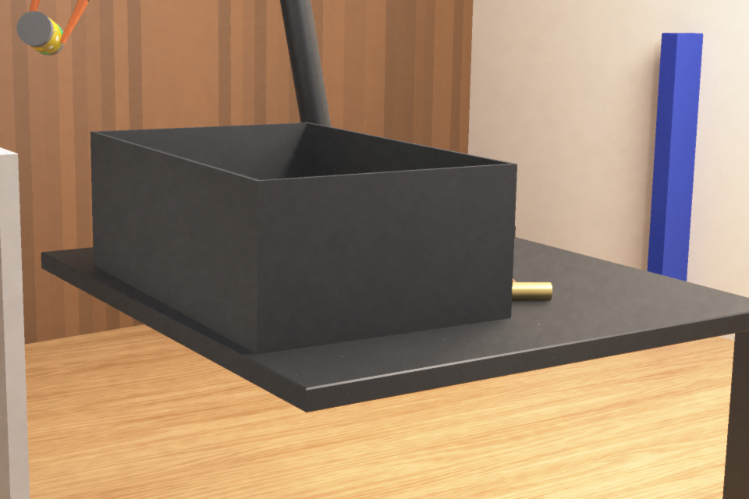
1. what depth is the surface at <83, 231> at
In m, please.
The surface at <83, 231> sits about 4.54 metres away.
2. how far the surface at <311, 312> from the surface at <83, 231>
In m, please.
It's about 3.02 metres.
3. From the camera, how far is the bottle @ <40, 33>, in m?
About 2.11 metres.
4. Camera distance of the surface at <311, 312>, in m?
Depth: 1.67 metres.
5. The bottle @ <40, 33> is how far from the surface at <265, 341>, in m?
~0.78 metres
